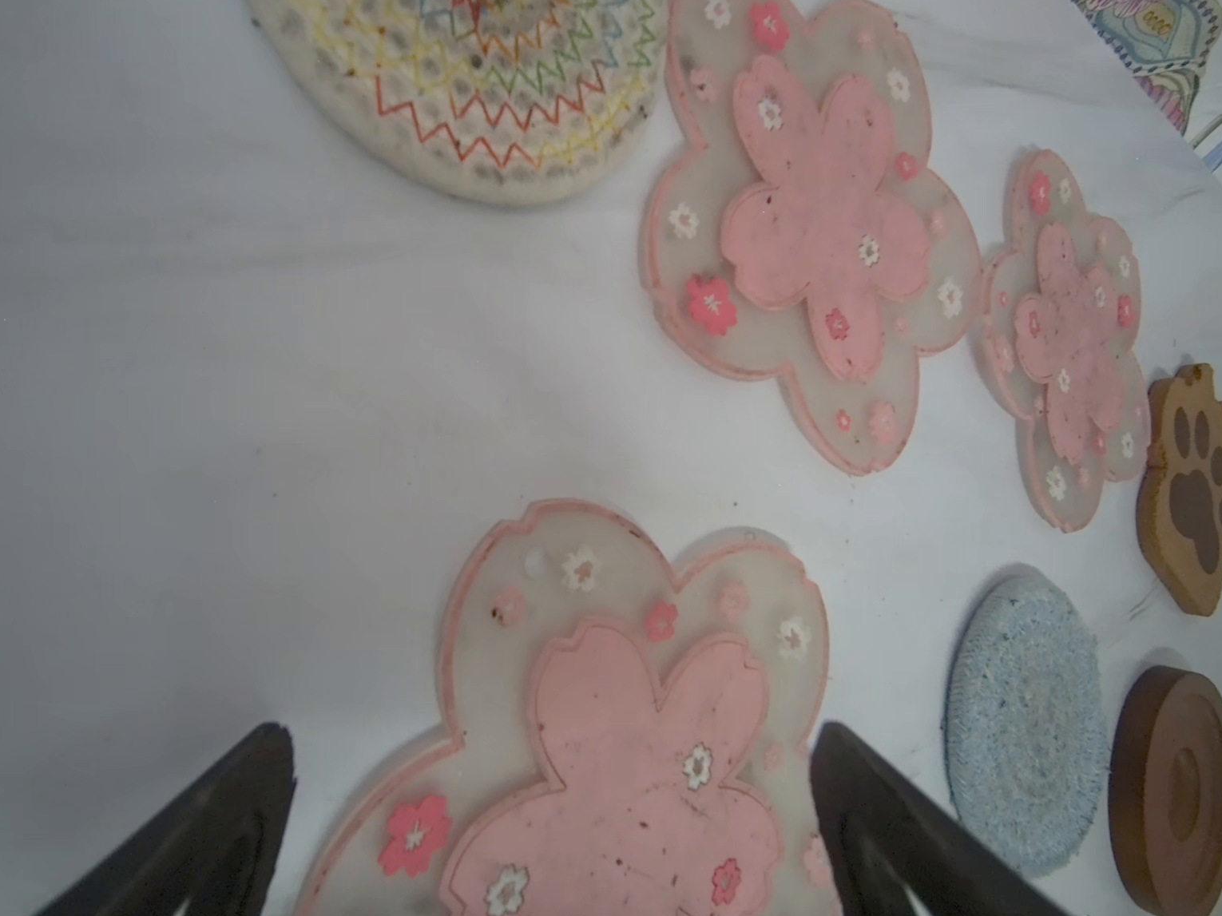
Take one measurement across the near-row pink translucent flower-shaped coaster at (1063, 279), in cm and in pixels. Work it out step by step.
True size ≈ 15.8 cm
Opposite edges: (1046, 151), (1074, 531)
Apparent size = √((1074 - 1046)² + (531 - 151)²) = 381 px
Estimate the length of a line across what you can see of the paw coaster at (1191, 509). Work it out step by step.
True size ≈ 12.5 cm
Opposite edges: (1190, 366), (1190, 613)
Apparent size = 613 - 366 = 247 px
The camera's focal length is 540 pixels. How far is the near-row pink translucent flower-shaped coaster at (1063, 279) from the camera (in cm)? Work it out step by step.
Depth = focal length · true size / apparent size = 540 · 15.8 / 381 = 22.4 cm
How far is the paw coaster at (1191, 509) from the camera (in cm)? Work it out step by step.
Depth = focal length · true size / apparent size = 540 · 12.5 / 247 = 27.3 cm
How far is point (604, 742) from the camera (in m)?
0.136
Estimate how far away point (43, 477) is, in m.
0.093
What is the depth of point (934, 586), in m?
0.198
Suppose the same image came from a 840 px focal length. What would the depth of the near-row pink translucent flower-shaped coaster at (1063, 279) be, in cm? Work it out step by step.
Depth = focal length · true size / apparent size = 840 · 15.8 / 381 = 34.8 cm
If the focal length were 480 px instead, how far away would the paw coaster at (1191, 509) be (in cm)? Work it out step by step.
Depth = focal length · true size / apparent size = 480 · 12.5 / 247 = 24.3 cm
